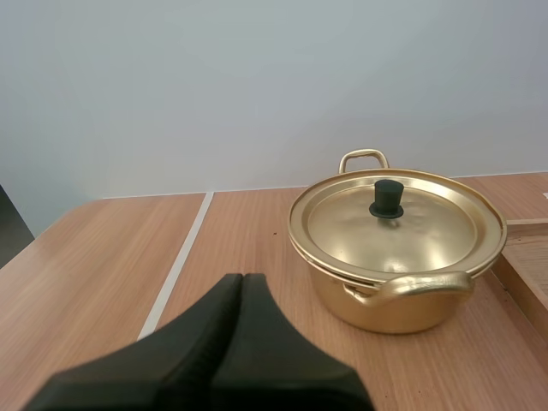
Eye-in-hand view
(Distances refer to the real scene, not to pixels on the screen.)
Measured point to point, pixel (195, 51) and pixel (343, 59) are 18.3 cm apart.
The distance from the camera to pixel (536, 109) is 42.6 cm.
Pixel (265, 145) has a depth from the camera of 47.0 cm.
The range from the camera to pixel (195, 51) is 40.9 cm.
From the look of it, pixel (273, 181) is 49.9 cm from the camera.
The real-world distance between pixel (536, 109) and pixel (273, 181) is approximately 36.0 cm.
